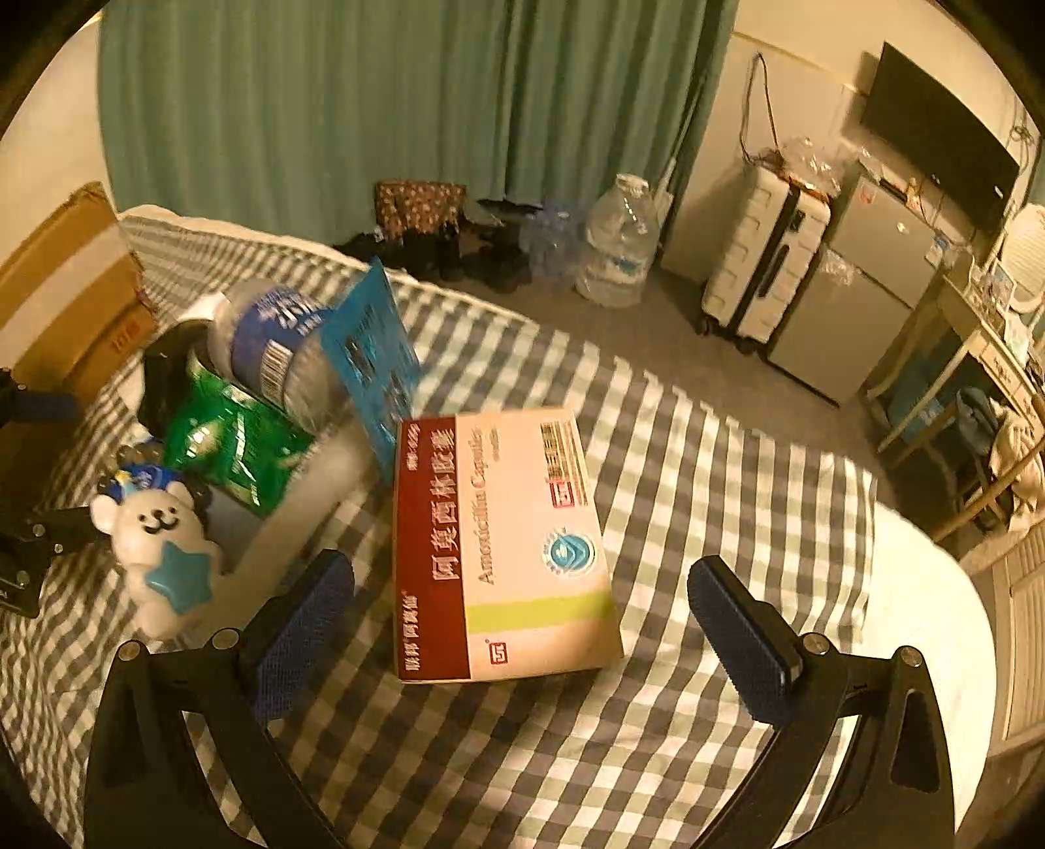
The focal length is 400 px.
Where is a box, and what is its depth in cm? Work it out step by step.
Position in the image: (498, 558)
Edges: (393, 555), (600, 534)
Apparent size = √((600 − 393)² + (555 − 534)²) = 208 px
Actual size ≈ 7.4 cm
Distance = focal length × actual size / apparent size = 400 × 7.4 / 208 = 14.2 cm
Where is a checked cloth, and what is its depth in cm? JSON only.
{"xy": [629, 753], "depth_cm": 11.3}
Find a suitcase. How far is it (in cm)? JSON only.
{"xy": [767, 257], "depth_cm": 98.5}
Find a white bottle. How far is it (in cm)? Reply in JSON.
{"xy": [622, 231], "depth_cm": 107.6}
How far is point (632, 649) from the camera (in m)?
0.137
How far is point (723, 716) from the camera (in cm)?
11.9
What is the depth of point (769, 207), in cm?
87.2
